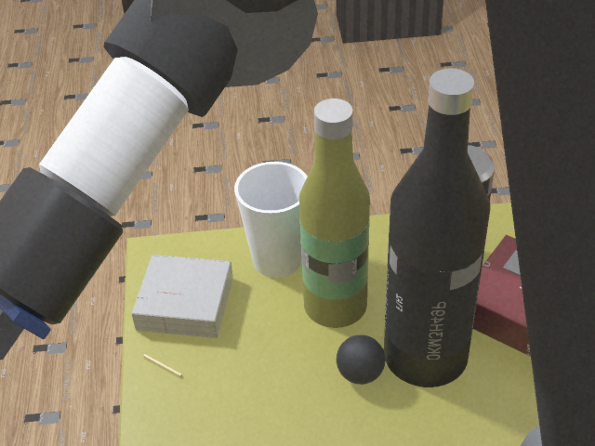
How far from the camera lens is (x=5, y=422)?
1684mm

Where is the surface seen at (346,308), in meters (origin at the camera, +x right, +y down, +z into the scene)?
(0.044, 0.077, 0.874)

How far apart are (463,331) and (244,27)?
40.7cm

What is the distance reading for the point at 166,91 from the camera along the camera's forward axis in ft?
1.565

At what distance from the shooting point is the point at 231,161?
84.76 inches

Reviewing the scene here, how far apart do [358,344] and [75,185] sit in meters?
0.411

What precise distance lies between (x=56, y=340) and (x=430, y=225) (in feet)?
4.100

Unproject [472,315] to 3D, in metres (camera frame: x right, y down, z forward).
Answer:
(0.145, 0.077, 0.801)

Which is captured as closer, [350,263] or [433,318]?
[433,318]

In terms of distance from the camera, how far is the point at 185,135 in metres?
2.223

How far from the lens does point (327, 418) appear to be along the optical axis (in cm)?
82.2

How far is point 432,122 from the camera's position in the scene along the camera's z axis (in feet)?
2.199

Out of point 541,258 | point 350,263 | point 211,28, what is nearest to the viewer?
point 541,258

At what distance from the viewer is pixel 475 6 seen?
2559mm

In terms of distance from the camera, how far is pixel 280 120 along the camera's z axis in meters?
2.250

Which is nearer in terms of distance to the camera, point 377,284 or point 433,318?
point 433,318

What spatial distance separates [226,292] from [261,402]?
0.404 feet
